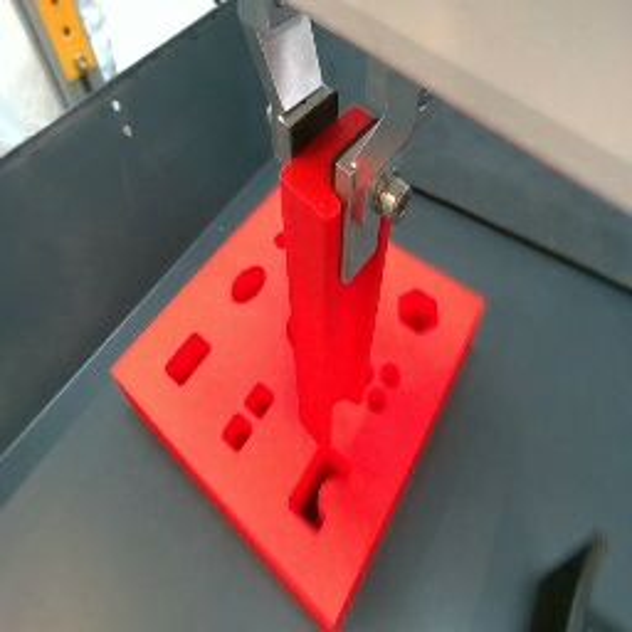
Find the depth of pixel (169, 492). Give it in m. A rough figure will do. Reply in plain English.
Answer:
The z-distance from the camera to pixel (169, 492) is 0.31 meters.
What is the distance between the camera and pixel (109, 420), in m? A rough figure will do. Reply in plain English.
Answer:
Pixel (109, 420) lies at roughly 0.35 meters from the camera.
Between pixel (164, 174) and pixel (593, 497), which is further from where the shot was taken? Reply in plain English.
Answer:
Ranking pixel (593, 497) and pixel (164, 174) by depth, the farther comes out as pixel (164, 174).
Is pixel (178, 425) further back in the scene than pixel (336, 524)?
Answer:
yes
